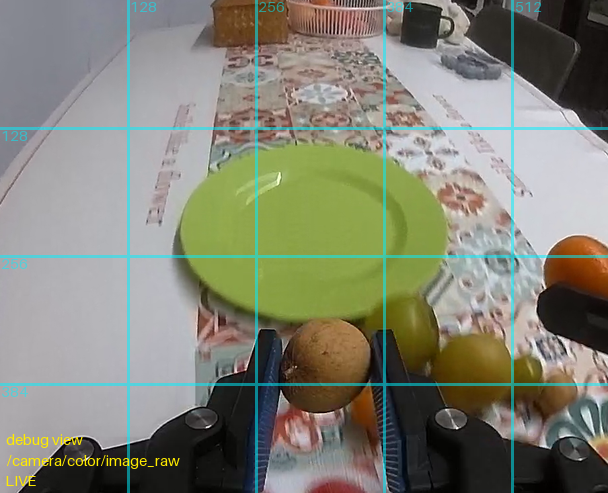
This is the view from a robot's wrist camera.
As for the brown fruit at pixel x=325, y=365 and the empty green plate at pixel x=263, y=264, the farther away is the empty green plate.
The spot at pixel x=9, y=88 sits 1.05 m from the camera.
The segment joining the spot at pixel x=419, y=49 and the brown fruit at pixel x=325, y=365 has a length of 0.88 m.
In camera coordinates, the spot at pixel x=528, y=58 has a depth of 0.73 m.
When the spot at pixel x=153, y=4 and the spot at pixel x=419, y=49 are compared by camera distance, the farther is the spot at pixel x=153, y=4.
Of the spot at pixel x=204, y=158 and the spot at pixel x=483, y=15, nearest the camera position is the spot at pixel x=204, y=158.
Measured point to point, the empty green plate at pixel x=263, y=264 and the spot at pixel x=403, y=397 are 0.24 m apart.
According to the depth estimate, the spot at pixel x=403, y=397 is 0.09 m from the camera.
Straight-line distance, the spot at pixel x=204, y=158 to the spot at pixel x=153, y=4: 1.64 m.
